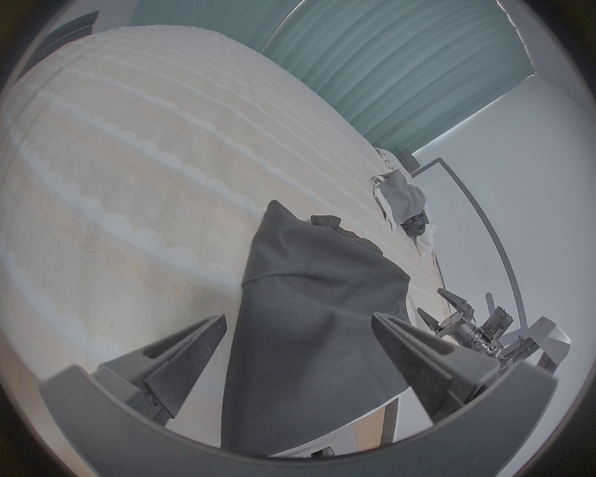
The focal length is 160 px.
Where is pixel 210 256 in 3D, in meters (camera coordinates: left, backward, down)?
(0.066, -0.113, 0.013)

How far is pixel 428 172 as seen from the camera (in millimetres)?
1124

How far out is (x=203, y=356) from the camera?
6.3 centimetres

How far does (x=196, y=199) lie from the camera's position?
0.404 feet

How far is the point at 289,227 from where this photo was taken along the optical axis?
0.147 m

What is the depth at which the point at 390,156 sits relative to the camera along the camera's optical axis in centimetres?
108.5

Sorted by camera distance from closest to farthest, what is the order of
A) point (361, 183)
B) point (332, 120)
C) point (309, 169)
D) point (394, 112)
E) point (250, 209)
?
1. point (250, 209)
2. point (309, 169)
3. point (361, 183)
4. point (332, 120)
5. point (394, 112)

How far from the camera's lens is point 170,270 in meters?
0.091

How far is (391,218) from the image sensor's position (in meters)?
0.437

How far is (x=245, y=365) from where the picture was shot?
0.286 feet

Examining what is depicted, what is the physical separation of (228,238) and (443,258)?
122.1 cm

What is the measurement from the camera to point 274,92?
13.78 inches

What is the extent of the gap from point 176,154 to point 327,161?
0.970ft

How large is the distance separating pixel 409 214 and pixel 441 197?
3.121 ft

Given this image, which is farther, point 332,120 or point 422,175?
point 422,175

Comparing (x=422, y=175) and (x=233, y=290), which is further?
(x=422, y=175)

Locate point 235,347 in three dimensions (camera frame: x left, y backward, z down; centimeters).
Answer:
(4.3, -9.5, 7.5)

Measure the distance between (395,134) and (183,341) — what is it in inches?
77.41

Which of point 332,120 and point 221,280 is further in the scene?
point 332,120

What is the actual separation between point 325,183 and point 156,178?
0.250 meters

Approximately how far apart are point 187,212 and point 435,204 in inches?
57.70

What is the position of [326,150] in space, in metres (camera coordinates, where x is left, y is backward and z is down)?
(-0.070, -0.363, -0.217)

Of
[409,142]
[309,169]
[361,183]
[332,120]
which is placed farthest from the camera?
[409,142]
